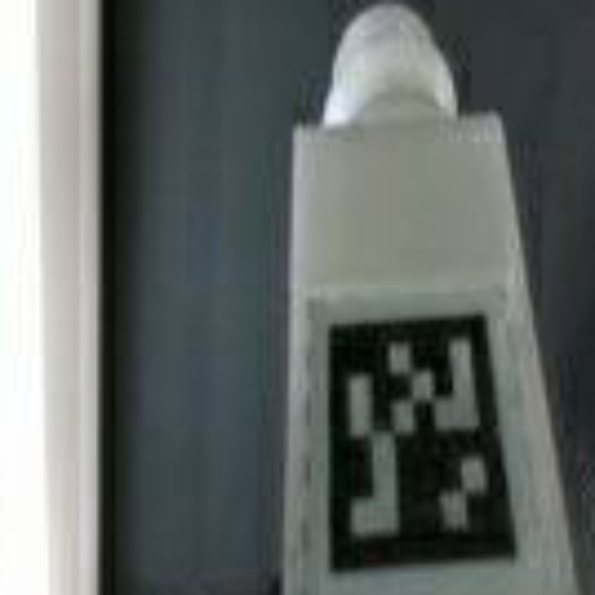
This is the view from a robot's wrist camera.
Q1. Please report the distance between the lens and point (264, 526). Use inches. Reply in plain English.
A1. The depth is 8.5 inches.

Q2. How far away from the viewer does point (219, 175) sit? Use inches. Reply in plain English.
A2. The depth is 7.7 inches.

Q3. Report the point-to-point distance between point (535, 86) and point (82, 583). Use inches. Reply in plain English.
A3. My estimate is 6.1 inches.

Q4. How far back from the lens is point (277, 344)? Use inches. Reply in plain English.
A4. 8.0 inches from the camera.

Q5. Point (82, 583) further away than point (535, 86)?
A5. Yes

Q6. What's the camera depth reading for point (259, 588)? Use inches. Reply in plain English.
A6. 8.7 inches.

